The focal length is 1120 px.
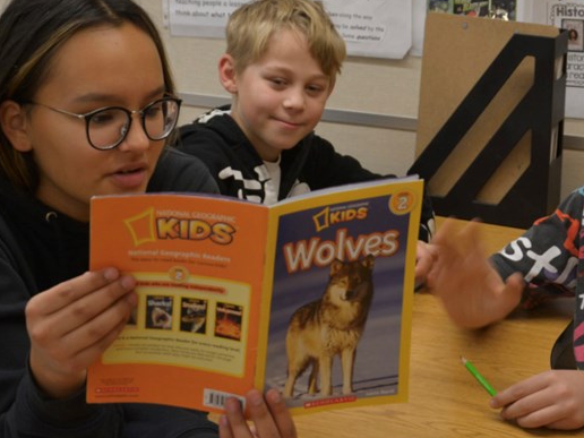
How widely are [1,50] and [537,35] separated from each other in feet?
3.50

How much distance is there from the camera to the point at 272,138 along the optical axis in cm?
204

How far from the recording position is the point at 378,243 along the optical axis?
113cm

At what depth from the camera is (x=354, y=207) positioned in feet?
3.61

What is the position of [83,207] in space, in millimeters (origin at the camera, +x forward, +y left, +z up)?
(1363, 250, 14)

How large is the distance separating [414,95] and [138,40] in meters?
1.14

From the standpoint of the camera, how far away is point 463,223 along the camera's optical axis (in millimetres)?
2021

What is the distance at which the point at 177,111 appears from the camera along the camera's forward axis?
1.35 metres

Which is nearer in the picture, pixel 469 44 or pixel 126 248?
pixel 126 248

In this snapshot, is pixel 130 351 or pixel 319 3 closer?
pixel 130 351

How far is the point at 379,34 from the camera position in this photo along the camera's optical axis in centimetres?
233

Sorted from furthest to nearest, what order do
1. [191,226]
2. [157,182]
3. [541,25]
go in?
[541,25]
[157,182]
[191,226]

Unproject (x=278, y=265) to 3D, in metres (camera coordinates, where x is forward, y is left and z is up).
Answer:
(1.09, 0.01, -0.04)

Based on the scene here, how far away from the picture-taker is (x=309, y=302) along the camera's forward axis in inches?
44.1

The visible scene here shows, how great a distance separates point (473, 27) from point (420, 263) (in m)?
0.68

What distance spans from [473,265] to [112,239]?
63 cm

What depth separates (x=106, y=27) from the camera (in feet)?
4.18

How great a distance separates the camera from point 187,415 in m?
1.31

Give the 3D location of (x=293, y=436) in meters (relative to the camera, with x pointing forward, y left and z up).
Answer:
(1.16, 0.00, -0.22)

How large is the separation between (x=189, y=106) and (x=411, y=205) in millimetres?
1516

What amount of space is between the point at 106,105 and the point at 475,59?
1.03 metres

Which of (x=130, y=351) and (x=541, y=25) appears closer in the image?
(x=130, y=351)

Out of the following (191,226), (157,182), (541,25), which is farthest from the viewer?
(541,25)
